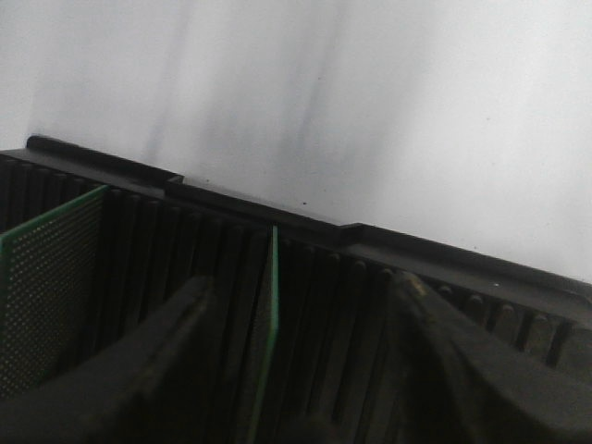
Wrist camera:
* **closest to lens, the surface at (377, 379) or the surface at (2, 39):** The surface at (377, 379)
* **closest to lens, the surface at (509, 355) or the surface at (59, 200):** The surface at (509, 355)
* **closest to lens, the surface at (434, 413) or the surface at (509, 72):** The surface at (434, 413)
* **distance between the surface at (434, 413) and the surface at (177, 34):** 0.196 m
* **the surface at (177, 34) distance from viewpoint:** 0.219 m
